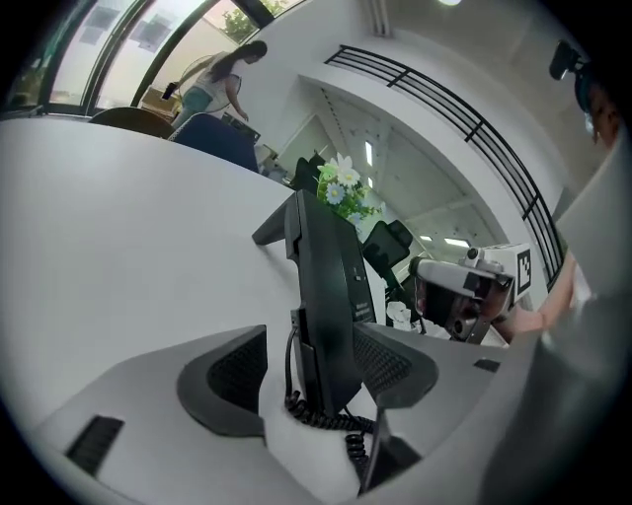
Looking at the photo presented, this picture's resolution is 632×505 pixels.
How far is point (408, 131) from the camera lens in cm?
165.9

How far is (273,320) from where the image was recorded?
0.444ft

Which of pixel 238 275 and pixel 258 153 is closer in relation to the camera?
pixel 238 275

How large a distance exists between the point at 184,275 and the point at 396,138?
343.6 cm

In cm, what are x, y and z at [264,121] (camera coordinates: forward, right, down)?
(246.5, -101.6, -276.9)

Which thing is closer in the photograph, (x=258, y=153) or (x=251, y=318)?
(x=251, y=318)

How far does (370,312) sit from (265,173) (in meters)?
3.38

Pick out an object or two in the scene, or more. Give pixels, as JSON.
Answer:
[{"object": "black corded telephone", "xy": [330, 296]}]

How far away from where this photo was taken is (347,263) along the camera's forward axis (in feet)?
0.51

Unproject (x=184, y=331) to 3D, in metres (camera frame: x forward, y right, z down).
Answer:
(0.075, -0.087, 0.054)

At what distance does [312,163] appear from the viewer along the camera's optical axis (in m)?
1.24

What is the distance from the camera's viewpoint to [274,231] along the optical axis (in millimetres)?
166

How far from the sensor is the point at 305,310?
10.4 centimetres

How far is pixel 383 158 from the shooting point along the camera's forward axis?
3.07 metres

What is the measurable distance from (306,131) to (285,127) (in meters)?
0.69

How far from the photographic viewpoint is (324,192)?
260mm

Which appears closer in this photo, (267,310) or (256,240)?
(267,310)

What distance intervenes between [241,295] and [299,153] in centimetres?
469.7
